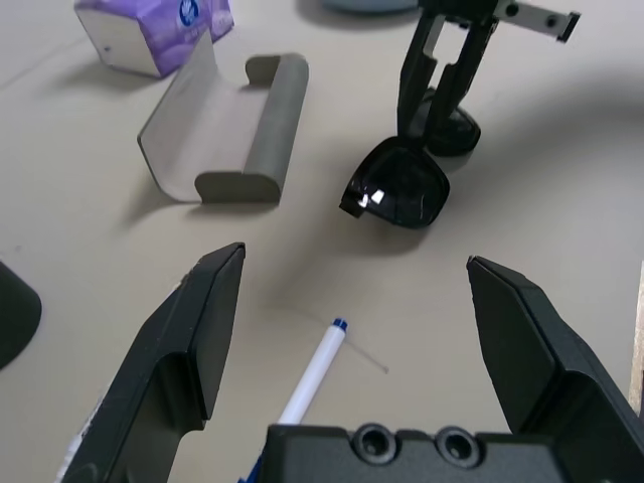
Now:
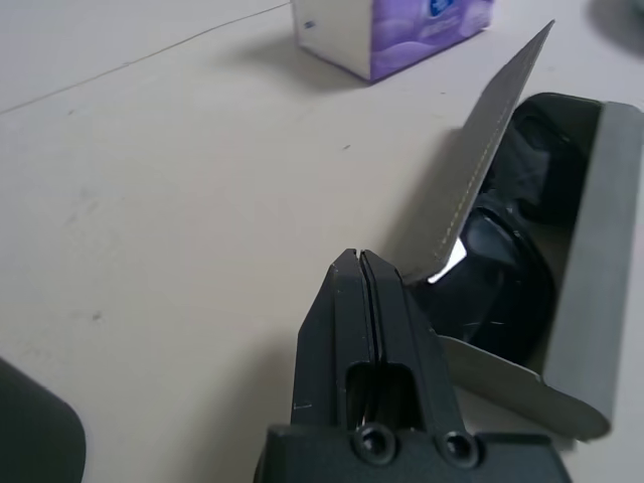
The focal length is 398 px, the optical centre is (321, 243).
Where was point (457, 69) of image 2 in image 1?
[217, 57]
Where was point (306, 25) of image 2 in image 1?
[105, 50]
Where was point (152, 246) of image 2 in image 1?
[40, 205]
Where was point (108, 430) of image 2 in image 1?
[48, 287]
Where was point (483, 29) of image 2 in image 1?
[232, 27]
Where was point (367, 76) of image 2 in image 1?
[158, 75]
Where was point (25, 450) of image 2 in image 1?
[7, 276]
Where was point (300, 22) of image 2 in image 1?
[100, 49]
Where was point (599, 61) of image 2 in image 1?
[299, 33]
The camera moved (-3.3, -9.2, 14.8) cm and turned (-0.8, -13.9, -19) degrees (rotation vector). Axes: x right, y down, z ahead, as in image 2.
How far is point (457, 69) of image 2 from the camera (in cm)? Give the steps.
Match in image 1: (217, 57)
Lens distortion: small
Without the rotation = (217, 57) rotated by (0.8, 13.9, 19) degrees = (380, 45)
Shift in x = 380 - 457 = -77 px
Pixels from centre = 380 - 321 = 59 px
Depth = (focal length * move right - pixels from centre * move ahead) / shift = (398 * (-3.3) - 59 * 14.8) / (-77) = (-1313.4 - 873.2) / (-77) = -2186.6 / (-77) = 28.4 cm
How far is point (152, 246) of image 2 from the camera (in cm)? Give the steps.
Match in image 1: (40, 205)
Lens distortion: small
Without the rotation = (40, 205) rotated by (0.8, 13.9, 19) degrees = (188, 140)
Shift in y = 140 - 246 = -106 px
Pixels from centre = 140 - 243 = -103 px
Depth = (focal length * move down - pixels from centre * move ahead) / shift = (398 * (-9.2) - (-103) * 14.8) / (-106) = (-3661.6 - (-1524.4)) / (-106) = -2137.2 / (-106) = 20.2 cm
